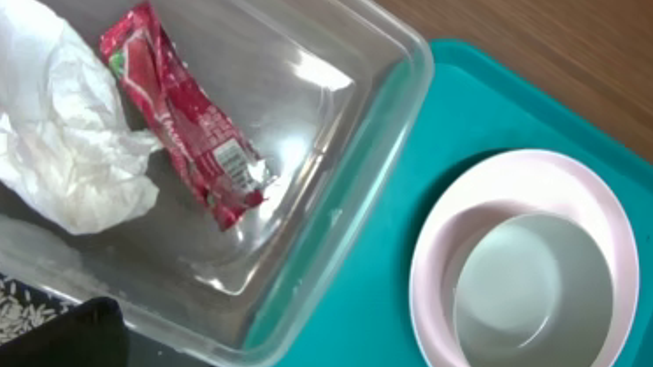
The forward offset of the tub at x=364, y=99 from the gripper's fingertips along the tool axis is 28.1 cm.
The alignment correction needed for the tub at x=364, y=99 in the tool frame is 2.6 cm left and 7.8 cm down.
